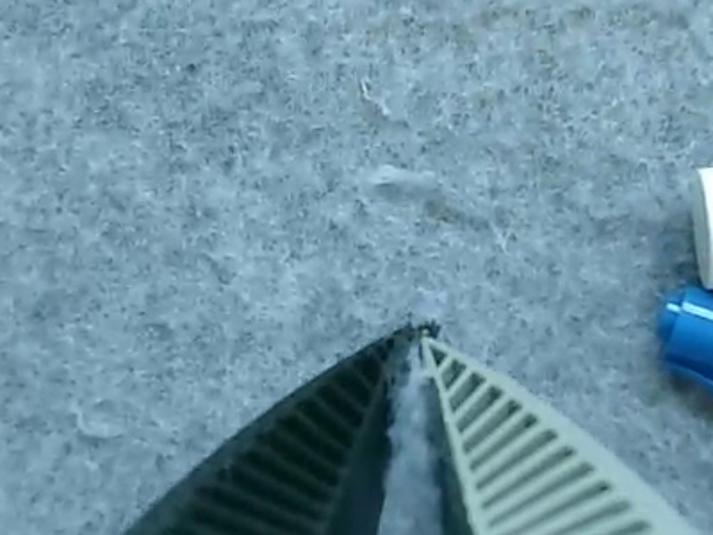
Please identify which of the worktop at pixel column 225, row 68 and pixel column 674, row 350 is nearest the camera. Pixel column 674, row 350 is nearer the lens.
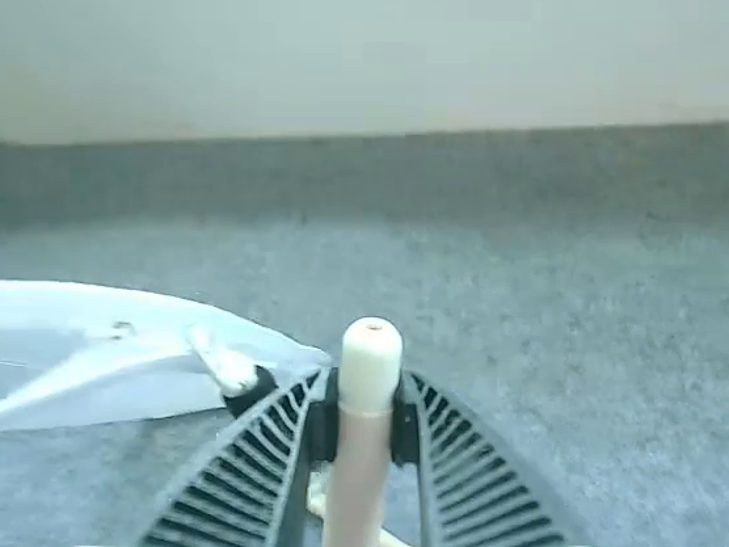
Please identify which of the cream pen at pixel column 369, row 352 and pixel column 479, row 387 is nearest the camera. The cream pen at pixel column 369, row 352 is nearer the lens.
